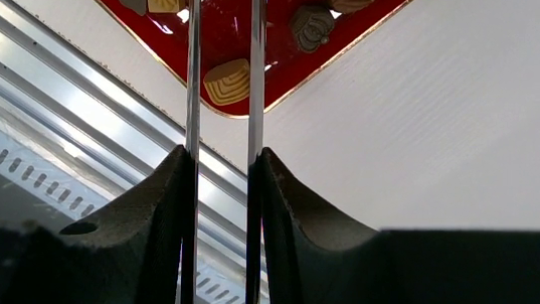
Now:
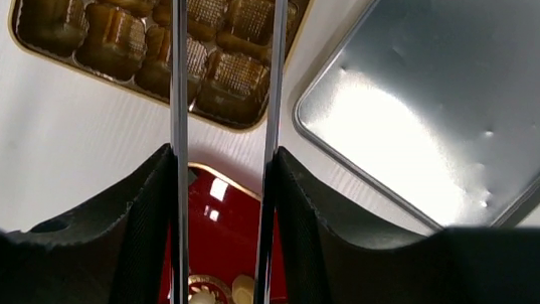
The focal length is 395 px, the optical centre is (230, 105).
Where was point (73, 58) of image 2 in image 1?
out of view
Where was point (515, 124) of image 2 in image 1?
out of view
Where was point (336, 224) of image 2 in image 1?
on the gripper
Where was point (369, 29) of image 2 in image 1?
out of view
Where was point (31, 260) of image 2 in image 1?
on the gripper
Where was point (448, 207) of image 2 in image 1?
out of view
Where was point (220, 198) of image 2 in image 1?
out of view
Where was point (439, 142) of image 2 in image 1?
out of view
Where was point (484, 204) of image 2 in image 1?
out of view
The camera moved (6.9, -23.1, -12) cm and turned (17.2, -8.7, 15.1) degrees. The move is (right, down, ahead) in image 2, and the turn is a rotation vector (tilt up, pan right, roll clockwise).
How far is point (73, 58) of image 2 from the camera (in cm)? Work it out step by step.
In image 1: out of view, so can't triangulate
Depth by eye ≈ 25.7 cm
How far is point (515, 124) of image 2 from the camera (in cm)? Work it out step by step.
In image 1: out of view, so can't triangulate
Depth by eye ≈ 28.3 cm
